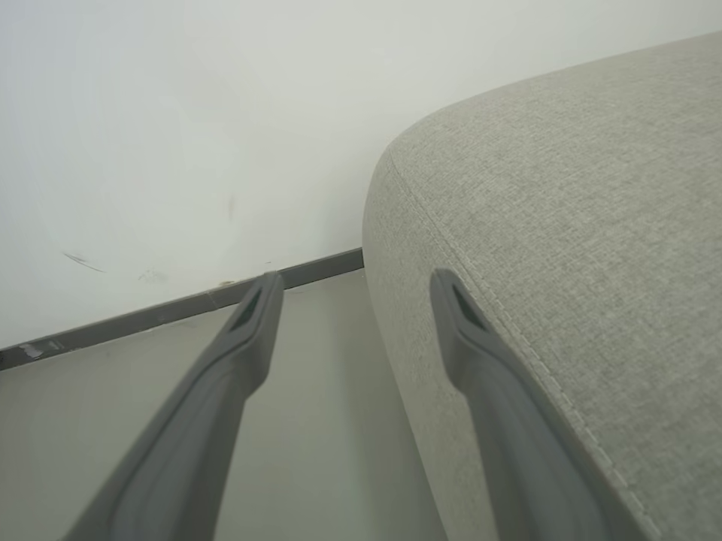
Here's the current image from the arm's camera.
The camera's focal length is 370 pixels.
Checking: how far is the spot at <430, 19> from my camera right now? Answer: 19.0 in.
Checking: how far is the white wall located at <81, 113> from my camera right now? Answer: 17.8 in.
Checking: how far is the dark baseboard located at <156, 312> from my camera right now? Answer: 26.6 in.
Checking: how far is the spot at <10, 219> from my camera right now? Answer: 20.1 in.
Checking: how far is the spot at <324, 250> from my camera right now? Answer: 27.0 in.
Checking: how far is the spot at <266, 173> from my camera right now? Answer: 22.2 in.
